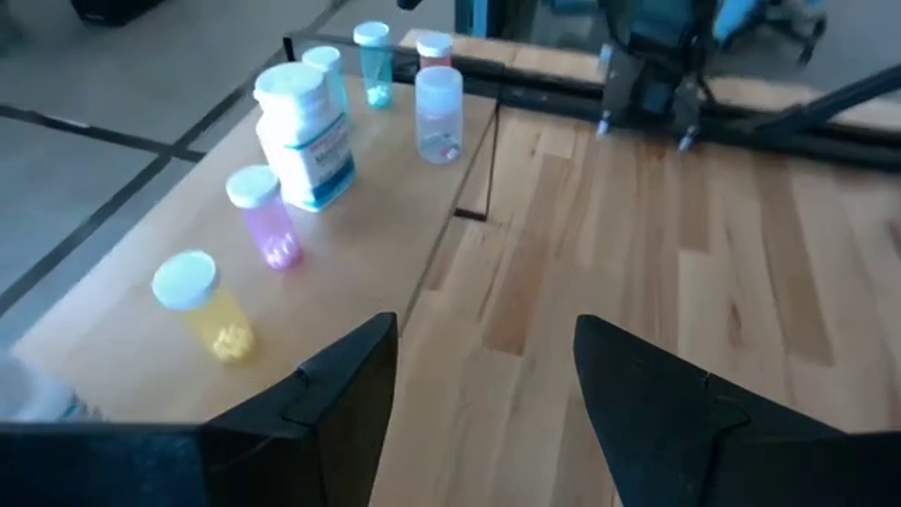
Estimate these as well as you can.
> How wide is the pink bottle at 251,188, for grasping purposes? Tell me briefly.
My estimate is 2.2 cm.
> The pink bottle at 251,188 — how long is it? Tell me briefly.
Roughly 6.2 cm at its longest.
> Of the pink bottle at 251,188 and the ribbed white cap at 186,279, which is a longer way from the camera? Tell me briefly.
Looks like the pink bottle.
